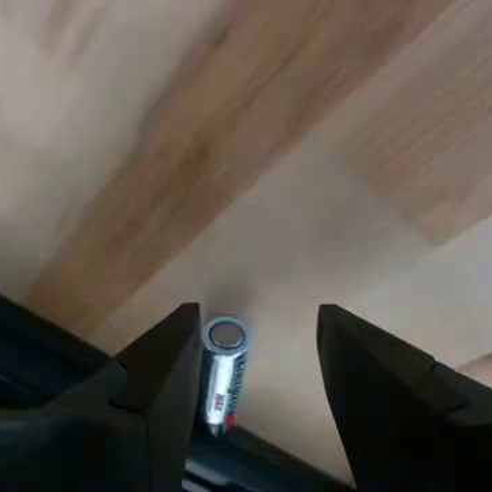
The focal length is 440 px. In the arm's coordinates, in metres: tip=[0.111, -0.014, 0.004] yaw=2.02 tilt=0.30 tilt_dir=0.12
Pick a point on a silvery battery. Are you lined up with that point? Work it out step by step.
Silvery battery: at (224, 332)
Spot straight below the gripper: (261, 284)
Gap right in the image ≈ -0.010 m
Gap up in the image ≈ -0.018 m
Image right, in the arm's axes = (cos(yaw), sin(yaw)) = (cos(2.02), sin(2.02)) = (-0.434, 0.901)
Image up, in the arm's axes = (-sin(yaw), cos(yaw)) = (-0.901, -0.434)
Move = gap right · image right + gap up · image up = -0.010 · (-0.434, 0.901) + (-0.018) · (-0.901, -0.434) = (0.021, -0.001) m
Target = tip + move = (0.111, -0.014) + (0.021, -0.001) = (0.132, -0.015) m
Length of the move = √(0.021² + (-0.001)²) = 0.021 m
Lined up (within 0.02 m)? 0.021 ≥ 0.02, so no
